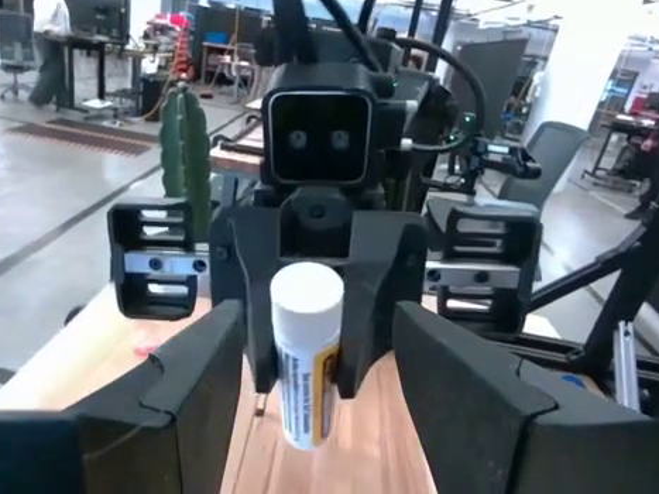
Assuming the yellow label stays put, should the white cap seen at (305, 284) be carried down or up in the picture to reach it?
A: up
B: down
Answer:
B: down
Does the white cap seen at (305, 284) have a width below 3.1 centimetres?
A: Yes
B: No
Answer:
A: Yes
